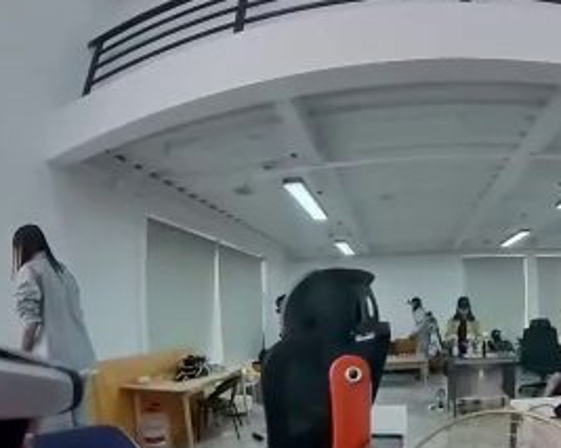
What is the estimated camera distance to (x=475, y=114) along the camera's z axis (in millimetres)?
2302

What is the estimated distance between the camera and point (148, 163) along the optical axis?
341.0 cm

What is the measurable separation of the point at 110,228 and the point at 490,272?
4.930 m

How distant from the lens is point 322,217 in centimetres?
388.7

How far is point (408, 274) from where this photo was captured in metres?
4.408

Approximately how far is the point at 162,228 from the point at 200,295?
1127 millimetres

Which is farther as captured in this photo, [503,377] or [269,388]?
[503,377]

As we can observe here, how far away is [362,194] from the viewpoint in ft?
13.374

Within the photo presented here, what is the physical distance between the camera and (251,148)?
3.152m

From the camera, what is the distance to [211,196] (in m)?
4.334

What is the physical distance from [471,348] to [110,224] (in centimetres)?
423.0

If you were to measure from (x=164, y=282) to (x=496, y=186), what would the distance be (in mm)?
4069

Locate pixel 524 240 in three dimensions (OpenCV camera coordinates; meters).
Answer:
(3.692, 0.051, 4.017)

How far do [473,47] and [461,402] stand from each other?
374.2 centimetres

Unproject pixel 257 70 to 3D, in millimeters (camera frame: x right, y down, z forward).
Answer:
(-155, -902, 1918)

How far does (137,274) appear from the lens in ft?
11.108

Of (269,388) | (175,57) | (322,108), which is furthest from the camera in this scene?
(322,108)

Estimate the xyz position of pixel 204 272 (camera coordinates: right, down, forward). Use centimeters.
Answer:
(-110.0, 66.5, 463.4)

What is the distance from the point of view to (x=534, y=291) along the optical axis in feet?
12.255

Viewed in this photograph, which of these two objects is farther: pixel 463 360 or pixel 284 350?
pixel 463 360

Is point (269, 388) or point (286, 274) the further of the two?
point (286, 274)

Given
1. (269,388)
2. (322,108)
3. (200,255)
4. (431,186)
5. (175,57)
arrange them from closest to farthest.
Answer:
(269,388) → (175,57) → (322,108) → (431,186) → (200,255)

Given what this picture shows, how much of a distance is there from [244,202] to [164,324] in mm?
1912
